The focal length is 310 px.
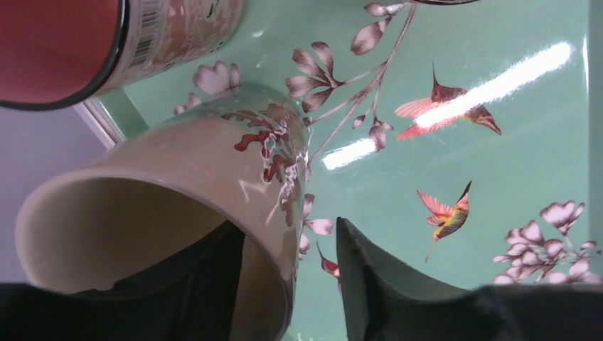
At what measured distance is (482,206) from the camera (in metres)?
0.23

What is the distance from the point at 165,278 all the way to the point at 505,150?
0.737 ft

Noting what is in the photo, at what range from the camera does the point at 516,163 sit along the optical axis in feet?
0.71

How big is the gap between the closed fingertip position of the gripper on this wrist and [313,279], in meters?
0.16

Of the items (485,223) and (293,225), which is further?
(485,223)

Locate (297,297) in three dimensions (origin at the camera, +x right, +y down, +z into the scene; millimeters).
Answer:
(-9, 123, 302)

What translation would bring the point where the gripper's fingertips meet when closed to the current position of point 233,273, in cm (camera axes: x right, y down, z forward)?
(-2.0, 1.4, -3.1)

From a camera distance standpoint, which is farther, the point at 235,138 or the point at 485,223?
the point at 485,223

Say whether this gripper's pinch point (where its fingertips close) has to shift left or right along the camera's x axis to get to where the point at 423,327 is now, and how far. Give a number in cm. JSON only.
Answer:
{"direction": "right", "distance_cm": 2.7}

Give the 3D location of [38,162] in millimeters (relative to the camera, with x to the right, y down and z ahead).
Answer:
(-203, -8, 229)

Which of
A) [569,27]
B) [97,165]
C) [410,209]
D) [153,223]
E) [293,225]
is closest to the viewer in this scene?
[97,165]

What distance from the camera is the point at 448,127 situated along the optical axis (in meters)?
0.21

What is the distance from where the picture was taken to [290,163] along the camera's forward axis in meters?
0.14

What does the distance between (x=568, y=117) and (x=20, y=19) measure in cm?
27.7

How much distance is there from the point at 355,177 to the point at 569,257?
19.6 cm

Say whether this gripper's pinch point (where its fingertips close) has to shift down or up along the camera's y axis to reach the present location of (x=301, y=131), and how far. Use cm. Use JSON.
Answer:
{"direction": "up", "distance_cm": 5.1}

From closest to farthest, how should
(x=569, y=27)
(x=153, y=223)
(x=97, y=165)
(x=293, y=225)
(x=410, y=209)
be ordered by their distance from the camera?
1. (x=97, y=165)
2. (x=293, y=225)
3. (x=153, y=223)
4. (x=569, y=27)
5. (x=410, y=209)

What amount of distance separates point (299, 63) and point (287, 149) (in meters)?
0.08

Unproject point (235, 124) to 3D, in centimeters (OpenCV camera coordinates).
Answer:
(-2.9, -2.0, 12.5)

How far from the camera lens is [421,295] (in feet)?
0.20

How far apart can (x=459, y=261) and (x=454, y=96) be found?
0.15m

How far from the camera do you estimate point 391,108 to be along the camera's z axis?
0.20 meters

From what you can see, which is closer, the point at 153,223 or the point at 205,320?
the point at 205,320

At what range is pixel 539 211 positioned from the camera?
233 millimetres

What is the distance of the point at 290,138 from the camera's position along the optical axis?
15.5 centimetres

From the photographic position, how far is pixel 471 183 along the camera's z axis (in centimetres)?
22.6

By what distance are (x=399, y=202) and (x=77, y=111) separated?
0.26m
